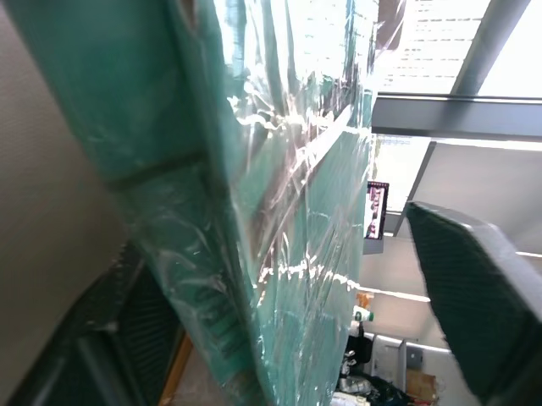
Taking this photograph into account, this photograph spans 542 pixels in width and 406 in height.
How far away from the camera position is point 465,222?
0.077 meters

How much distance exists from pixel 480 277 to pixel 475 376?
0.074ft

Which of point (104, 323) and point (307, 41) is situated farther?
point (307, 41)

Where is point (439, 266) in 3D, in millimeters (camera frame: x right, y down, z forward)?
(43, 16, 84)

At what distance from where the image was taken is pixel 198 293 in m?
0.061

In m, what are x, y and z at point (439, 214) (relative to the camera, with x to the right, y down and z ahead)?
(0.043, 0.003, 0.085)

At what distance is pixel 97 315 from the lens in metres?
0.060

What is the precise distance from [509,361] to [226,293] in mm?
54

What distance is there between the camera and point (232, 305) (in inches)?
2.45

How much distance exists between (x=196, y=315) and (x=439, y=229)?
0.062 metres

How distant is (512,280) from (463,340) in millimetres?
21

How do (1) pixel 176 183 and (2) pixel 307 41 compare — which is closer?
(1) pixel 176 183

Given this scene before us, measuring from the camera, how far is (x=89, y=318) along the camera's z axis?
0.197 ft

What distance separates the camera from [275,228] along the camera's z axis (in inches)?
2.81

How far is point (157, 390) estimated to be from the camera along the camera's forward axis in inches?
2.77

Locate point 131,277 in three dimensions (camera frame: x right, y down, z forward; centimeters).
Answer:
(-2.8, 1.4, 6.6)

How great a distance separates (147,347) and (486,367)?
6.9 cm

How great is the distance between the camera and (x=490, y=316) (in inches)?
2.60

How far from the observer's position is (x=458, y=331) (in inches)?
3.02
